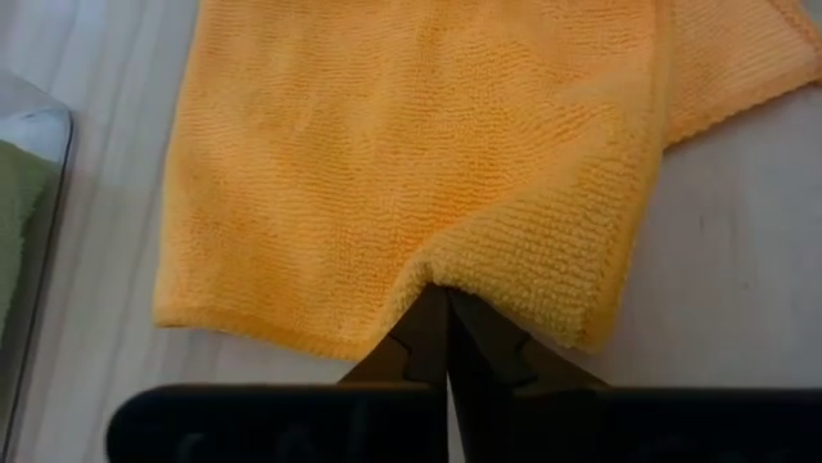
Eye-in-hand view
| TCP line-up move for the orange towel at (411, 154) | Left by 0.011 m, then up by 0.034 m. |
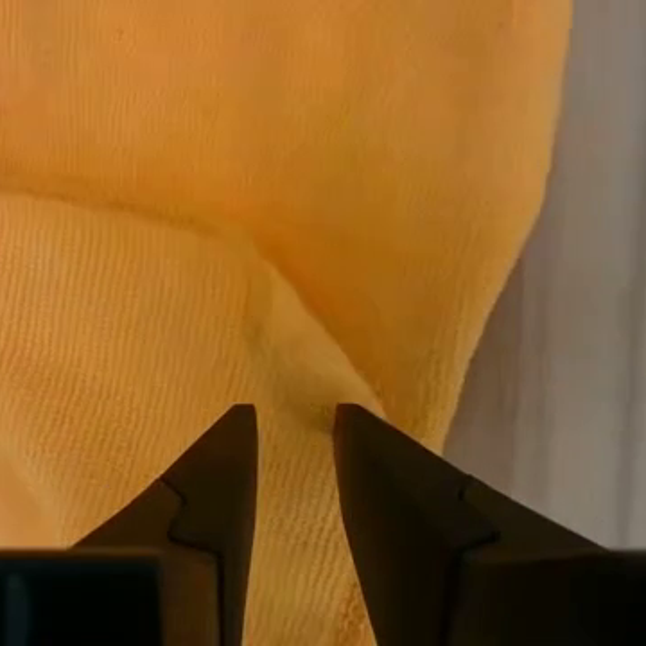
| TCP line-up move for the cloth at (293, 361) | Left by 0.001 m, then up by 0.004 m. |
